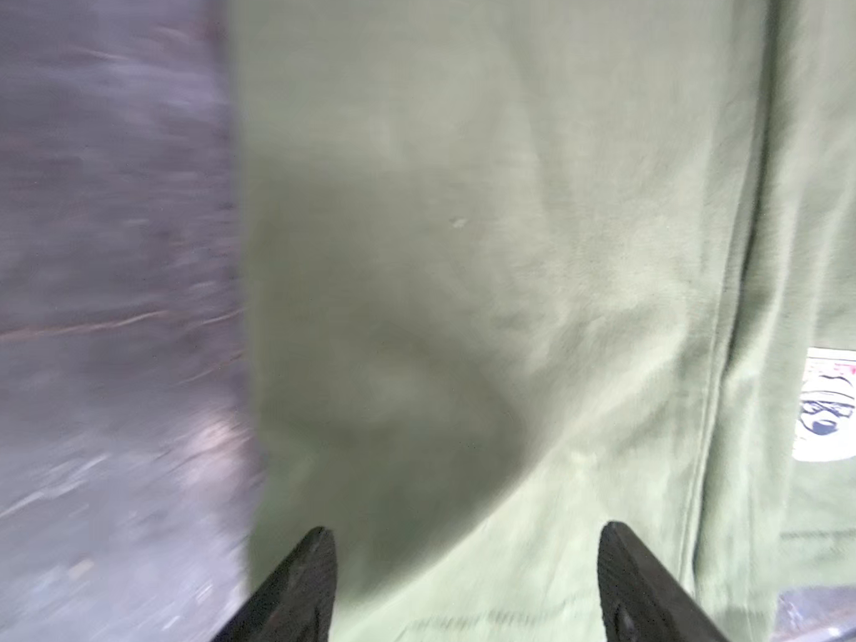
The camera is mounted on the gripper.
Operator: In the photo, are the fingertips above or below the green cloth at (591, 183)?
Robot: In the photo, the fingertips are below the green cloth at (591, 183).
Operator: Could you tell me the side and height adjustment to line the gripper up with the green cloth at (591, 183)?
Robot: 36 mm to the right and 68 mm up, then it's aligned.
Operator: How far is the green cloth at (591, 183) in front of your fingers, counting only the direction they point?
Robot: The green cloth at (591, 183): 58 mm.
